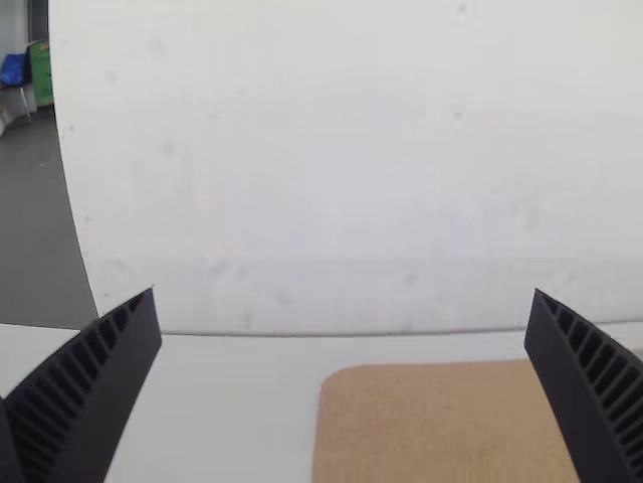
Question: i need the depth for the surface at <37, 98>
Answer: 114.6in

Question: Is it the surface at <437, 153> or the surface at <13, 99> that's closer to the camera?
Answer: the surface at <437, 153>

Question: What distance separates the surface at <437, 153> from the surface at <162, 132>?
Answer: 10.2in

